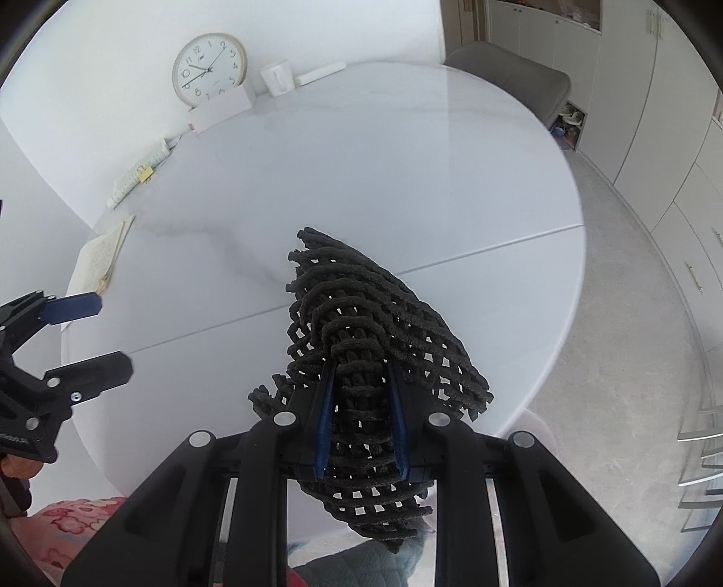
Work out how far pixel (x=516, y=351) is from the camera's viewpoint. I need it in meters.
0.216 meters
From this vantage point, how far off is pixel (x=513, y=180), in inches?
12.0 inches
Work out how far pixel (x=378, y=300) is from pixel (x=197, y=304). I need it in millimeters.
294 millimeters
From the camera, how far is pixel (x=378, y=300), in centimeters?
11.1 centimeters
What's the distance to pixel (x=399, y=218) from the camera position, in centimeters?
30.7 centimeters
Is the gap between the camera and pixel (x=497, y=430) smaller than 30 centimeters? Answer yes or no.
yes
